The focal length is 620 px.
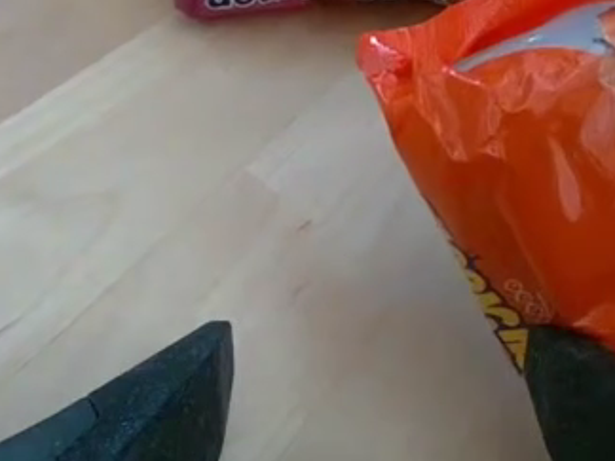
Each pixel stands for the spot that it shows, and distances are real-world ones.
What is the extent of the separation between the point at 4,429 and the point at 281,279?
6.2 centimetres

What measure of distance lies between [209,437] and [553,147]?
0.068 meters

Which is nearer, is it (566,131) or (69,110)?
(566,131)

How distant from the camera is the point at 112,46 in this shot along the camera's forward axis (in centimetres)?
16.8

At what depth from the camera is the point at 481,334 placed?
145mm

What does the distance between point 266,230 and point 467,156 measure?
0.201 ft

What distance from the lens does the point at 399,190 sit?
0.164 meters

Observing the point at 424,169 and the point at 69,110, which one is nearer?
the point at 424,169

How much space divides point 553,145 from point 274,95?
0.095 m

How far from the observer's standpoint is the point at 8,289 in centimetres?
12.4

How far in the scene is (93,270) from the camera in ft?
0.430

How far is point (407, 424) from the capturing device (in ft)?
0.422

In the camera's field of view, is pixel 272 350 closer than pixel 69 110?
Yes

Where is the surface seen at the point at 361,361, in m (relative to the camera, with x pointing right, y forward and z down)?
(0.012, 0.134, 0.029)

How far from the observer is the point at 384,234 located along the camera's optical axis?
154 mm

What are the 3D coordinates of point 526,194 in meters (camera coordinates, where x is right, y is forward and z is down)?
(0.034, 0.095, -0.006)

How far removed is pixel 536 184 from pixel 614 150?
0.012m

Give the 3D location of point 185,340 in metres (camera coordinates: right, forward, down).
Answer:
(-0.019, 0.097, 0.017)

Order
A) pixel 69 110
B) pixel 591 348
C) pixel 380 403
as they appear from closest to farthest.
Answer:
pixel 591 348 < pixel 380 403 < pixel 69 110

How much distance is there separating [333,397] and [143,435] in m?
0.066

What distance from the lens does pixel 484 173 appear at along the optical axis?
9.7cm

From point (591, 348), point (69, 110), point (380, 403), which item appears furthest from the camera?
point (69, 110)

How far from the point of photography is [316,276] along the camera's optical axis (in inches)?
5.64
